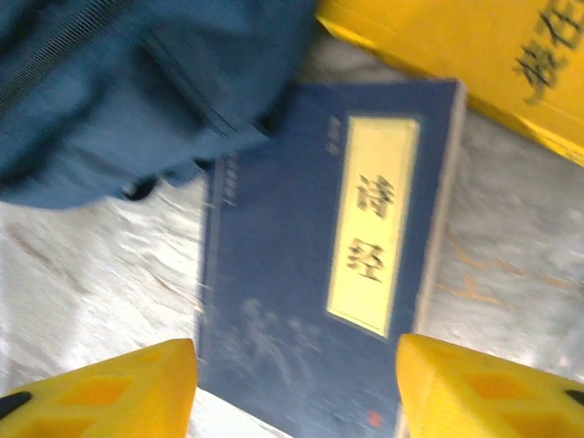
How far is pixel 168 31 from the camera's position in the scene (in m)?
0.133

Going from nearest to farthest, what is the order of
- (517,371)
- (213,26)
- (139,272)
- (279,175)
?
(517,371) → (213,26) → (279,175) → (139,272)

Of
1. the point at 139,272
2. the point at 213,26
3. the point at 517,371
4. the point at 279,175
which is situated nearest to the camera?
the point at 517,371

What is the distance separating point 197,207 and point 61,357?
218 millimetres

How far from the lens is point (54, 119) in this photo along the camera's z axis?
148mm

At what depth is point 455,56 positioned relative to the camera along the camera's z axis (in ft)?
0.459

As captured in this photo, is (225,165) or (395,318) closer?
(395,318)

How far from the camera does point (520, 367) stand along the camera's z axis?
0.234ft

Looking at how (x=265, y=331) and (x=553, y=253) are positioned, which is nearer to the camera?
(x=553, y=253)

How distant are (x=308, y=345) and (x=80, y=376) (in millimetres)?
125

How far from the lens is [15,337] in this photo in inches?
13.73

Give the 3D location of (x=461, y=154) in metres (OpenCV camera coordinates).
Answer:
(0.072, -0.028, 0.154)

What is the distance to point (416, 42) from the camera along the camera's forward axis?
14.6 cm

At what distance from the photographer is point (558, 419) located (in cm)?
5.8

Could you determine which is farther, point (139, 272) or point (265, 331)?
point (139, 272)

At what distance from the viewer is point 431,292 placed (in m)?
0.166

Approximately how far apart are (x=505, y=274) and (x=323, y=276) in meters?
0.079

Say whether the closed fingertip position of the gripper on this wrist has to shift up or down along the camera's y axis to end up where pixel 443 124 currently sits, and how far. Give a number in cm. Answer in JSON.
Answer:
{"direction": "up", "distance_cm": 7.1}

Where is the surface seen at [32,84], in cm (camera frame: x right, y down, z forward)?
(-10.1, -5.2, 13.6)

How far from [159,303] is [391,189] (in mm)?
183

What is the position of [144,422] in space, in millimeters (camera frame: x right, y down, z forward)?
(-27, 37, 64)

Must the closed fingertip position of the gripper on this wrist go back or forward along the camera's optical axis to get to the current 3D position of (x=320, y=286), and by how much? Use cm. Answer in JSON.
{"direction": "forward", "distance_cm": 8.0}

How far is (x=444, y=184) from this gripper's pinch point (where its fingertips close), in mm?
87

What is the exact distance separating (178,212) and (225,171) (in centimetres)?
5.3

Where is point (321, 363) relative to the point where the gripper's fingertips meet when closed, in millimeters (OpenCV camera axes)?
(13, 37, 84)

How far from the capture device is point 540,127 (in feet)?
0.423

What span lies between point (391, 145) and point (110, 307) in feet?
0.797
